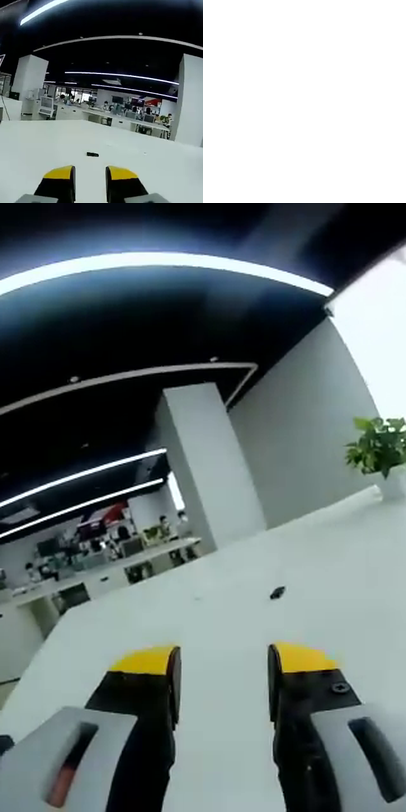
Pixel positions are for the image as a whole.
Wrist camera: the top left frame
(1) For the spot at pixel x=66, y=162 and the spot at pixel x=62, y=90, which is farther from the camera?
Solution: The spot at pixel x=62, y=90.
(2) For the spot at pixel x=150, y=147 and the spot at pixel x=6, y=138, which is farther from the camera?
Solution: The spot at pixel x=150, y=147.
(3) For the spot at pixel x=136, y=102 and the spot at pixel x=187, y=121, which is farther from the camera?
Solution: The spot at pixel x=136, y=102.
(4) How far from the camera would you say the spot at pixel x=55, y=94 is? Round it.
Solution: ~5.6 meters.
